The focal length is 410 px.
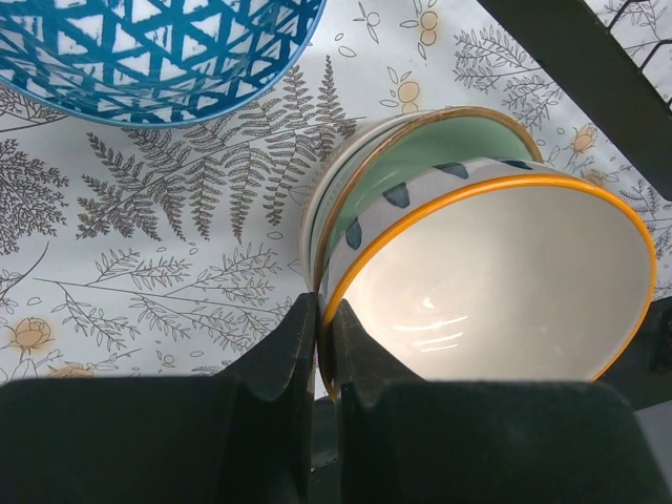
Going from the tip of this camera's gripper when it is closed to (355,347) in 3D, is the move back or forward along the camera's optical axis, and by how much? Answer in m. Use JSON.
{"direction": "back", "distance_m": 0.055}

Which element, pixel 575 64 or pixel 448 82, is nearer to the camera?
pixel 575 64

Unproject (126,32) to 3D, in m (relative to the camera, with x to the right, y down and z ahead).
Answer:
(-0.072, -0.080, 0.146)

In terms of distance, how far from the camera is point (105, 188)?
0.205 metres

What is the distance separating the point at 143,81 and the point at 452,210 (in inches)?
4.65

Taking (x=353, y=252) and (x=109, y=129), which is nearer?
(x=353, y=252)

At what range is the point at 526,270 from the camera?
161 mm

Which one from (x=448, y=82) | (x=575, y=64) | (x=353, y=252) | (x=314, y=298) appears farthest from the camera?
(x=448, y=82)

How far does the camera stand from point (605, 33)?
6.42 inches

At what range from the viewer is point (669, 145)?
0.688 ft

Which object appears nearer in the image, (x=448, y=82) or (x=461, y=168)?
(x=461, y=168)

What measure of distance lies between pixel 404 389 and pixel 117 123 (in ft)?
0.372

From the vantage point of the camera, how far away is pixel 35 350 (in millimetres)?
227

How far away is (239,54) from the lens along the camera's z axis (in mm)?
146

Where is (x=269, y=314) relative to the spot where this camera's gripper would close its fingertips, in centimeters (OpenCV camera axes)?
(-3.5, 1.9, 10.8)

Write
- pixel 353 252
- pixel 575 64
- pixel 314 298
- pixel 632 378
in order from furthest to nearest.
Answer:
pixel 632 378 > pixel 575 64 > pixel 314 298 > pixel 353 252

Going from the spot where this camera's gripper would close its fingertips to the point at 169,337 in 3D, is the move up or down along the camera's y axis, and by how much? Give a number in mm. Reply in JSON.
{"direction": "down", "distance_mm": 31}

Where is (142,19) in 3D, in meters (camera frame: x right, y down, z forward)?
(-0.067, -0.086, 0.148)

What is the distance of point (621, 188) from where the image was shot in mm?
295

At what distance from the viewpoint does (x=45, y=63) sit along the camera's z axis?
0.395 feet

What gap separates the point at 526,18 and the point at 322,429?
28.2 cm

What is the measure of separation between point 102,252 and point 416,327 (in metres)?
0.166

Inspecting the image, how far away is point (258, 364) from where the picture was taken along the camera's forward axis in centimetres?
8.4

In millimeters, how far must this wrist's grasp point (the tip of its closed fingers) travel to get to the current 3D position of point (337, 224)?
30

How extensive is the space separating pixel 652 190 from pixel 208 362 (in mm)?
342

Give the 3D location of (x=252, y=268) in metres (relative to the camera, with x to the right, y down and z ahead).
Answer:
(-0.044, 0.007, 0.242)

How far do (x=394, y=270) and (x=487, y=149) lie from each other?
5.9cm
